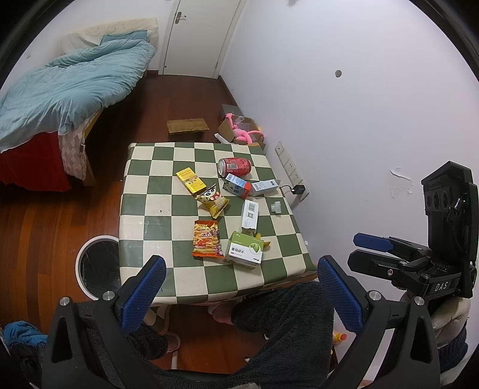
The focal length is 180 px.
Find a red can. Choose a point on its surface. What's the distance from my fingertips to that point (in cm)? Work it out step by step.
Where the fingertips would meet: at (240, 250), depth: about 13.1 cm
Red can: at (238, 166), depth: about 60.5 cm
Ahead = object depth - fingertip depth = 60.5 - 13.1 = 47.4 cm
Right of the fingertips: about -0.8 cm
Down from the fingertips: about -15.5 cm
Straight-line distance = sqrt(ahead^2 + right^2 + down^2) = sqrt(47.4^2 + (-0.8)^2 + (-15.5)^2) = 49.9 cm
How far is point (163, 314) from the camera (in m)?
0.460
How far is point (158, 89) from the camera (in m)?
1.691
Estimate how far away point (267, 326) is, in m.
0.434
